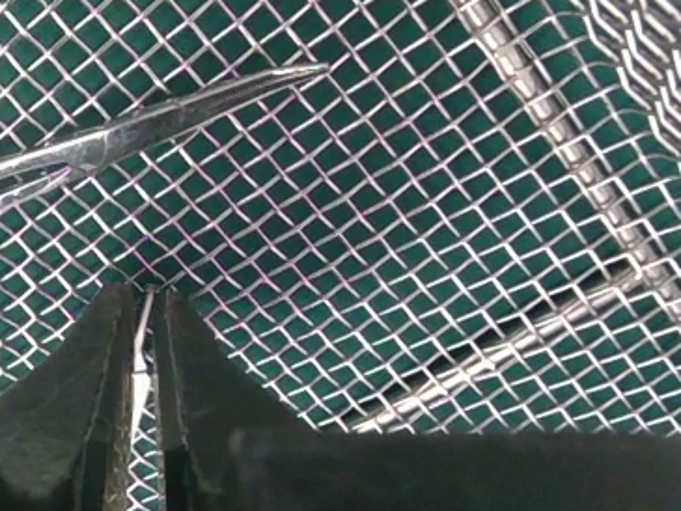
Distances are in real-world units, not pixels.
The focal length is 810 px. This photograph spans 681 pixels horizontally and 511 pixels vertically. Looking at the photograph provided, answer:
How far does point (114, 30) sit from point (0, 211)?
0.037 m

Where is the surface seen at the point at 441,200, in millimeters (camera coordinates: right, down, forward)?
(16, -10, 144)

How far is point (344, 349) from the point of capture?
16.0 cm

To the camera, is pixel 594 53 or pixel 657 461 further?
pixel 594 53

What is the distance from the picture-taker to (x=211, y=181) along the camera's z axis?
136 mm

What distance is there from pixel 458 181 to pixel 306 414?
5.7 cm

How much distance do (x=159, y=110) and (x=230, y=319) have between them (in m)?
0.046

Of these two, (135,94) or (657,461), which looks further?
(135,94)

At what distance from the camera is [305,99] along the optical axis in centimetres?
13.0

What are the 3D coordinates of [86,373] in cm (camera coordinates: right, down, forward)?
(-3.1, 1.5, 9.6)

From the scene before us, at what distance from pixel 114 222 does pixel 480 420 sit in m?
0.085

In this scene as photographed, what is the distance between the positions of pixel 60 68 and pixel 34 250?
0.116 ft

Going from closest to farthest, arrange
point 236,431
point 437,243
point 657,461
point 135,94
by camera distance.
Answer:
point 657,461
point 236,431
point 135,94
point 437,243

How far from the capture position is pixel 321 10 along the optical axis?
123 millimetres

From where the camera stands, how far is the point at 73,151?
124 mm

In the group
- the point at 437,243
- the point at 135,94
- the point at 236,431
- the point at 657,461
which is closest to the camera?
the point at 657,461

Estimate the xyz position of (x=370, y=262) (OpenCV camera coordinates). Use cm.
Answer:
(0.5, 0.1, 15.0)

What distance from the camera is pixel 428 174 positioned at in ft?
0.462

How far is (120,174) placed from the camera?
13.2 centimetres

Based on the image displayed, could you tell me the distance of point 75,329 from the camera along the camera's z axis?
11.3cm

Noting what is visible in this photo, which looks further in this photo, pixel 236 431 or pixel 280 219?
pixel 280 219

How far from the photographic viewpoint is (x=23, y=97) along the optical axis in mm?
123
